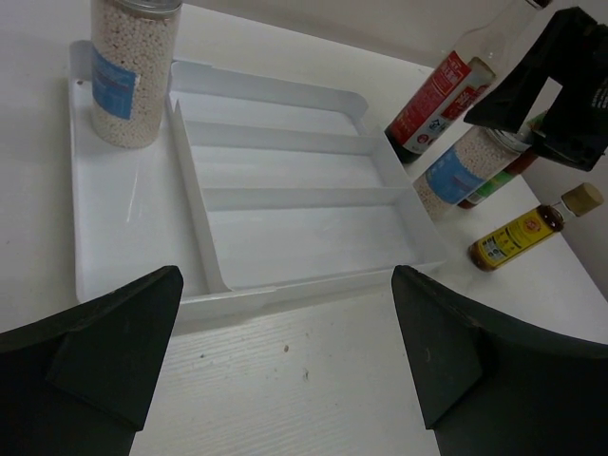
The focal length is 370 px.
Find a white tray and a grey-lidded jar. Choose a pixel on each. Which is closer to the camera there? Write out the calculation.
White tray: pixel (305, 208), depth ≈ 40.3 cm
Grey-lidded jar: pixel (134, 30), depth ≈ 25.2 cm
Comparison: 25.2 < 40.3
Answer: grey-lidded jar
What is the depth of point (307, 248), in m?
0.376
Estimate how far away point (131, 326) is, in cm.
10.7
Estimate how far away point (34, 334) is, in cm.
7.9
